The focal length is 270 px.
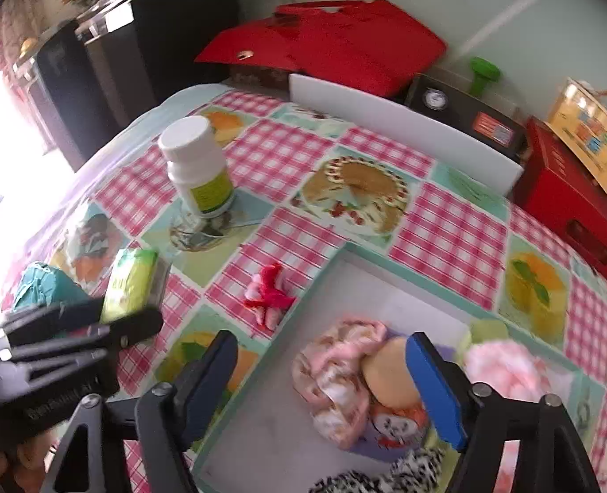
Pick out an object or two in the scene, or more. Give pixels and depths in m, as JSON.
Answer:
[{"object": "pink patterned cloth", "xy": [337, 373], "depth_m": 0.162}, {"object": "white board", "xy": [398, 125], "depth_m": 0.367}, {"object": "stuffed toy", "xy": [271, 295], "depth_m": 0.209}, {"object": "white pill bottle", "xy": [199, 166], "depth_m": 0.223}, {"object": "black-and-white scrunchie", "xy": [376, 480], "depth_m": 0.109}, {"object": "shallow tray", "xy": [269, 448], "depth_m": 0.162}]

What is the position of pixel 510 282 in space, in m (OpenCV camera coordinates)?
(0.222, 0.036, 0.229)

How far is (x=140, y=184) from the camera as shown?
1.020ft

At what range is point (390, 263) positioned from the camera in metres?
0.216

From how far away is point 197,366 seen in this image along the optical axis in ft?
0.272

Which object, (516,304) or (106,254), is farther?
(106,254)

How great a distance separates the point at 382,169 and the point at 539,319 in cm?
25.7

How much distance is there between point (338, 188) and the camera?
0.299 meters

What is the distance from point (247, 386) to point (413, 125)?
38.9cm

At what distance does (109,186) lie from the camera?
31.1 cm

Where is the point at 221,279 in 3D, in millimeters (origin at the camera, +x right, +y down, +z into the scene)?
(-77, 30, 244)

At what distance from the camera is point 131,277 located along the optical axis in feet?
0.508

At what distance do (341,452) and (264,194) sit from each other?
0.263 m

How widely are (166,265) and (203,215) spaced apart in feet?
0.370

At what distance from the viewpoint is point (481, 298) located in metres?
0.223

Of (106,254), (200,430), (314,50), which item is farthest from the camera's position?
(314,50)

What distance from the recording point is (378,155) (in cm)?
32.5
